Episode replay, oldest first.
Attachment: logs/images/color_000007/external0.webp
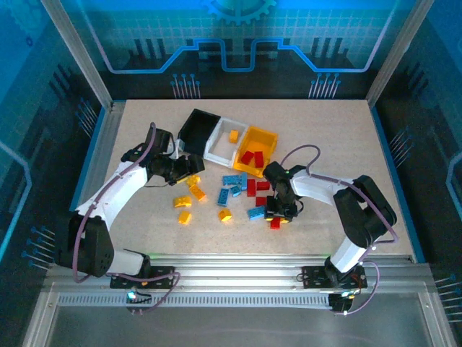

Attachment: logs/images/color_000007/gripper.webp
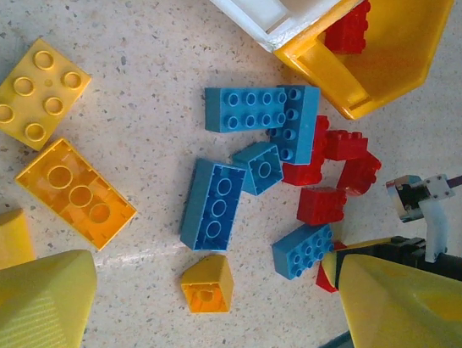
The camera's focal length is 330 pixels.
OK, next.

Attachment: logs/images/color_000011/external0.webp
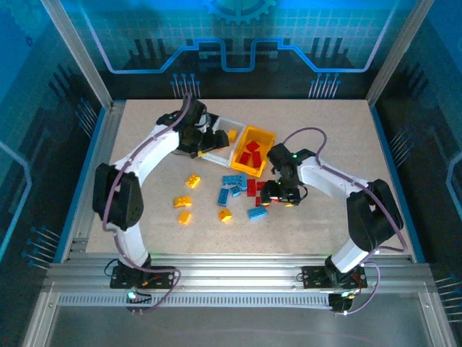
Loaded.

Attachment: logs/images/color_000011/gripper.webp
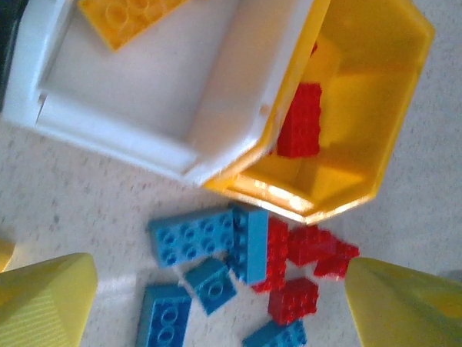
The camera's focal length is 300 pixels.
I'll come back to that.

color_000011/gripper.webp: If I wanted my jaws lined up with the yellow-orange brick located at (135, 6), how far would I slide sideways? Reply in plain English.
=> Roughly 2.1 inches to the left for the yellow-orange brick located at (135, 6).
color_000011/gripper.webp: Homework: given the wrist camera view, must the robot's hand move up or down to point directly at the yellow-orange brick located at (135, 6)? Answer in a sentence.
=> The answer is up.
